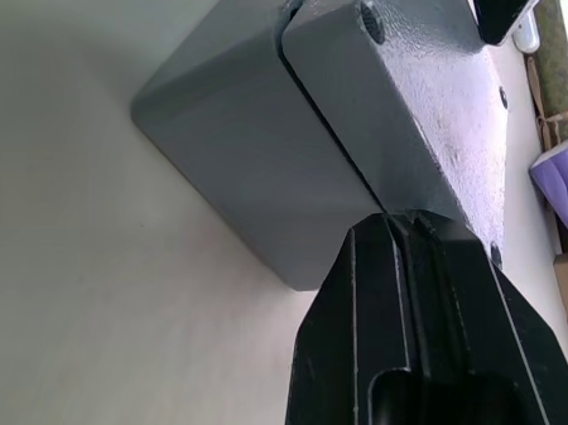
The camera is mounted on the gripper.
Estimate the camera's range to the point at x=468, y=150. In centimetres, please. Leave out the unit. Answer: 10.7
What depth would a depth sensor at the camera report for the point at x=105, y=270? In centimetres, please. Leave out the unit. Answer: 9.2
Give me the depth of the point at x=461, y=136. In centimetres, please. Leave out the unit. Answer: 10.5
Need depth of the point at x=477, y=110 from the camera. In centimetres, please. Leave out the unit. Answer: 12.6
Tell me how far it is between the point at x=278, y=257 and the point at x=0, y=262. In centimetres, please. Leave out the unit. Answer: 6.1
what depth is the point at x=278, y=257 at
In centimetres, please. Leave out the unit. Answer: 12.3
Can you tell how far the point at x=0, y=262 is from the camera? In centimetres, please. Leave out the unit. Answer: 8.0
